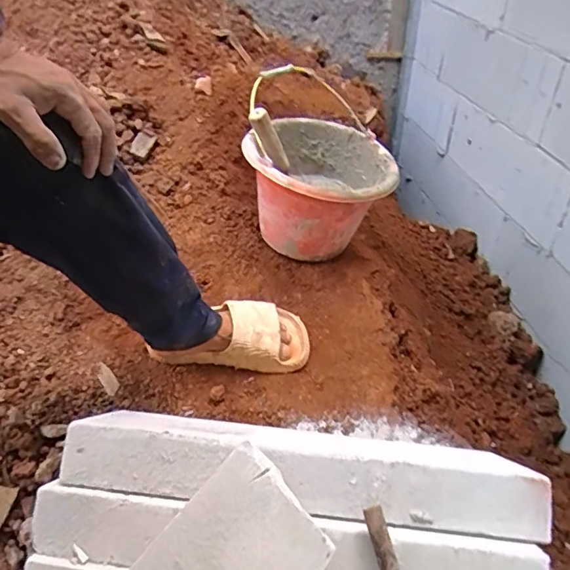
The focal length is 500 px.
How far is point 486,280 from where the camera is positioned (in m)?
1.411

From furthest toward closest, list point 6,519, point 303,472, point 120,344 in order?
1. point 120,344
2. point 6,519
3. point 303,472

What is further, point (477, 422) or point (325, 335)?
point (477, 422)

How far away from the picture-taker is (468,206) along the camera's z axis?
155.0 centimetres

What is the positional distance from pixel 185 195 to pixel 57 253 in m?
0.414

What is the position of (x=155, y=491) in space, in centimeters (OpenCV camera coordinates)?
(-15.8, 25.3, 60.6)

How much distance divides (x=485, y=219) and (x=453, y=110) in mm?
363

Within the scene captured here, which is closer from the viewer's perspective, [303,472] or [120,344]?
[303,472]

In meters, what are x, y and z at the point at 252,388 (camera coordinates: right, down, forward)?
(-0.057, 0.184, 0.879)

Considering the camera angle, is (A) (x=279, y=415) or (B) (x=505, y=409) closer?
(A) (x=279, y=415)

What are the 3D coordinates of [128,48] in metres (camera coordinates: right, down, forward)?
(-0.339, -0.515, 1.077)

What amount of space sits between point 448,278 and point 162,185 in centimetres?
74.8

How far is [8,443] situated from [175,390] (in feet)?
0.882

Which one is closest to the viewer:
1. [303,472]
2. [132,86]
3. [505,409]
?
[303,472]

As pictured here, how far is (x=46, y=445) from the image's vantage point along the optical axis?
2.584 feet

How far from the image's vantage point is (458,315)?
1.236 meters

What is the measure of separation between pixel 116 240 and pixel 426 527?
0.510 m

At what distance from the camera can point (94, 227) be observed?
1.953ft

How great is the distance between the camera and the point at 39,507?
0.601 metres

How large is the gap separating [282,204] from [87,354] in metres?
0.446

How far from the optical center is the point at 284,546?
492 millimetres

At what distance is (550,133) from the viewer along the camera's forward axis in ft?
3.790

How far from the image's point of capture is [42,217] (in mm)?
591
